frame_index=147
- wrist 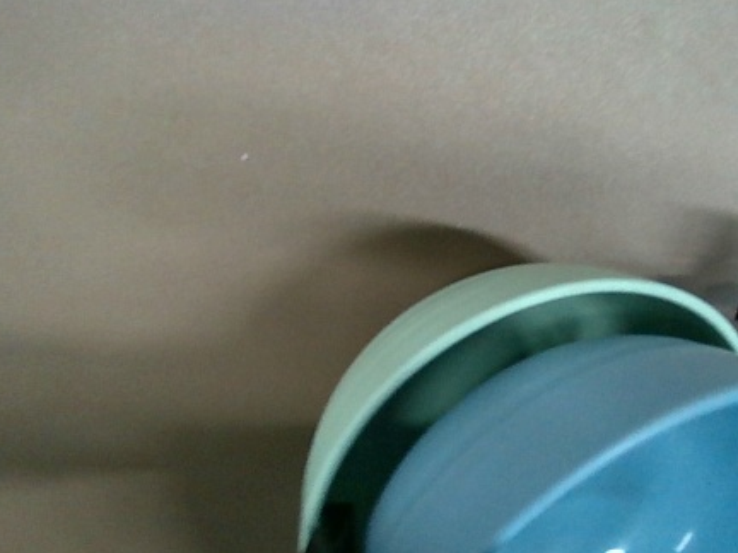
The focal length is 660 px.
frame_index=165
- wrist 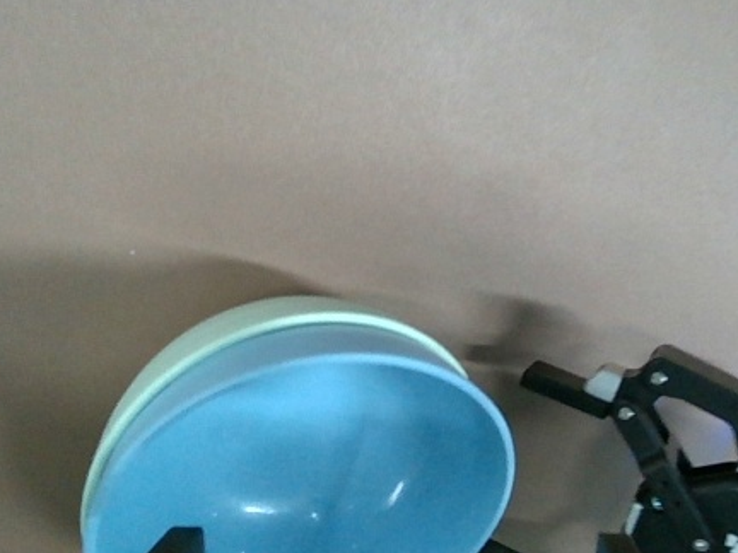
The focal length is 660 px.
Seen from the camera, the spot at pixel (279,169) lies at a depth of 0.239 m.
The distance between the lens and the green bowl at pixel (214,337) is 0.203 m.
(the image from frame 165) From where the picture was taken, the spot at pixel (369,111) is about 0.241 m away.
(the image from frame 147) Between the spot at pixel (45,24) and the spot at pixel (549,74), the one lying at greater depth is the spot at pixel (549,74).
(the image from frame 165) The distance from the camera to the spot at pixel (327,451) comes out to 0.263 m.
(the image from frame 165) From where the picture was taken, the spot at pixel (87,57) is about 0.211 m away.
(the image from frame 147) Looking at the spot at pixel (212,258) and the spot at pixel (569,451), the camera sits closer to the spot at pixel (569,451).
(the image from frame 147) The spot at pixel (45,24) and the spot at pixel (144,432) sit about 0.106 m from each other.
